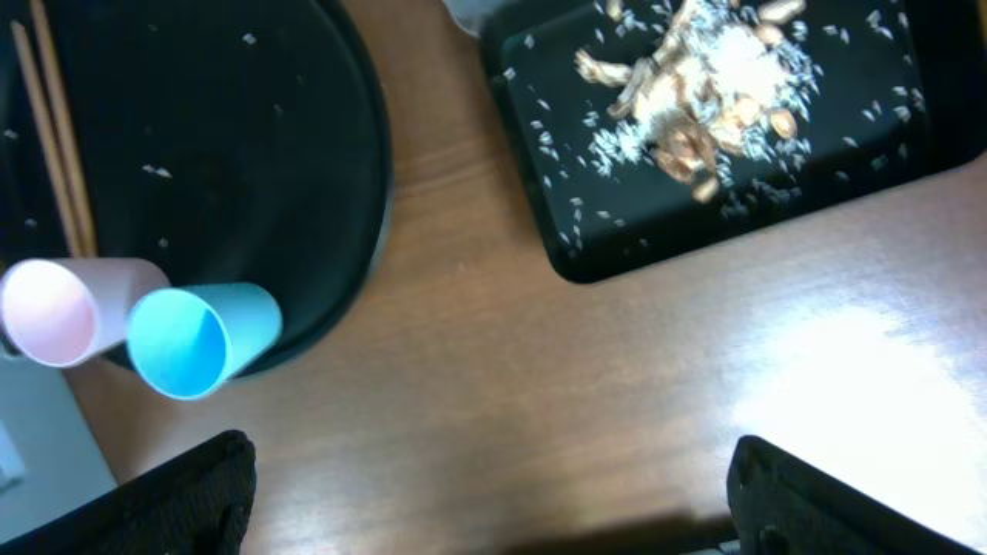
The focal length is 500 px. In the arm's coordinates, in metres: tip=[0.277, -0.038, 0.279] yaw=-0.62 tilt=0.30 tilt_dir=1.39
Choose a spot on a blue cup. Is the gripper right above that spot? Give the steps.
Blue cup: at (204, 329)
Where the gripper would land: (542, 266)
Offset right in the image ≈ -0.261 m
Offset up in the image ≈ -0.053 m
Image right, in the arm's axes = (cos(yaw), sin(yaw)) = (cos(-0.62), sin(-0.62)) = (0.814, -0.581)
Image up, in the arm's axes = (-sin(yaw), cos(yaw)) = (0.581, 0.814)
Move = offset right × image right + offset up × image up = -0.261 × (0.814, -0.581) + (-0.053) × (0.581, 0.814) = (-0.243, 0.108) m
New position = tip + move = (0.277, -0.038) + (-0.243, 0.108) = (0.034, 0.070) m
Length of the move = √((-0.243)² + 0.108²) = 0.266 m
Lined up (within 0.02 m)? 0.266 ≥ 0.02, so no
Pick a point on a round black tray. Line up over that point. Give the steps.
Round black tray: at (224, 87)
Where the gripper would land: (542, 266)
Offset right in the image ≈ -0.247 m
Offset up in the image ≈ 0.133 m
Image right, in the arm's axes = (cos(yaw), sin(yaw)) = (cos(-0.62), sin(-0.62)) = (0.814, -0.581)
Image up, in the arm's axes = (-sin(yaw), cos(yaw)) = (0.581, 0.814)
Move = offset right × image right + offset up × image up = -0.247 × (0.814, -0.581) + 0.133 × (0.581, 0.814) = (-0.124, 0.252) m
New position = tip + move = (0.277, -0.038) + (-0.124, 0.252) = (0.153, 0.214) m
Length of the move = √((-0.124)² + 0.252²) = 0.281 m
Lined up before the move (within 0.02 m)? 0.281 ≥ 0.02, so no
